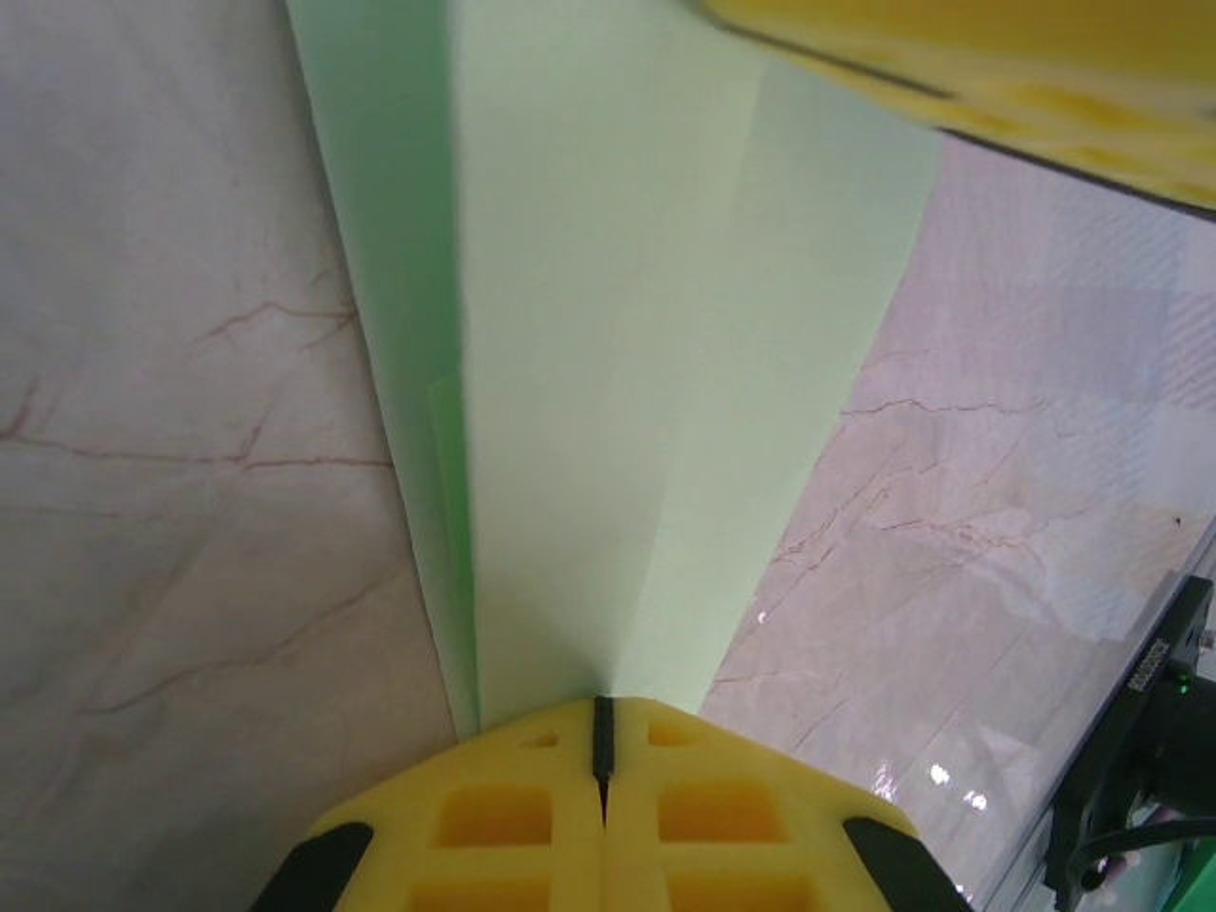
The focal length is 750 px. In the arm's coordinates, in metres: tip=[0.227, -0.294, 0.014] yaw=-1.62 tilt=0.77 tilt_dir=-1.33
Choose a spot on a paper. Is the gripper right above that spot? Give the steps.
Paper: at (646, 342)
Spot straight below the gripper: (588, 731)
Gap right in the image ~ 0.011 m
Gap up in the image ~ 0.048 m
Image right, in the arm's axes = (cos(yaw), sin(yaw)) = (cos(-1.62), sin(-1.62)) = (-0.049, -0.999)
Image up, in the arm's axes = (-sin(yaw), cos(yaw)) = (0.999, -0.049)
Move = gap right * image right + gap up * image up = 0.011 * (-0.049, -0.999) + 0.048 * (0.999, -0.049) = (0.047, -0.013) m
New position = tip + move = (0.227, -0.294) + (0.047, -0.013) = (0.274, -0.307) m
Distance to move = sqrt(0.047**2 + (-0.013)**2) = 0.049 m
Lined up (within 0.02 m)? 0.049 >= 0.02, so no
